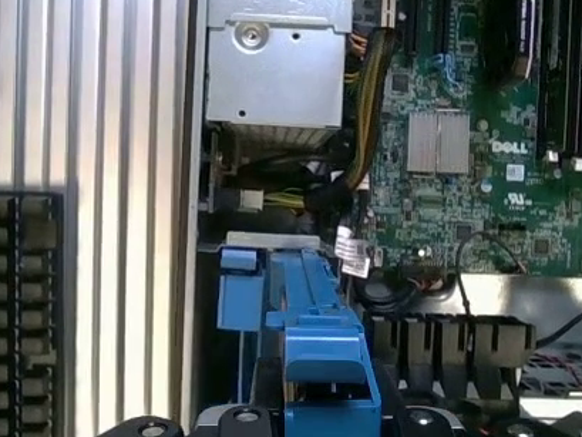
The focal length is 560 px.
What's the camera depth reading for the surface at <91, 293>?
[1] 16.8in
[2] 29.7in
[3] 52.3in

1

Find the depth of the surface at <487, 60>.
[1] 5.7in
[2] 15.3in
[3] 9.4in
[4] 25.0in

2

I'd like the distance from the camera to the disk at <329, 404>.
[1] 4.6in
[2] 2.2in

1

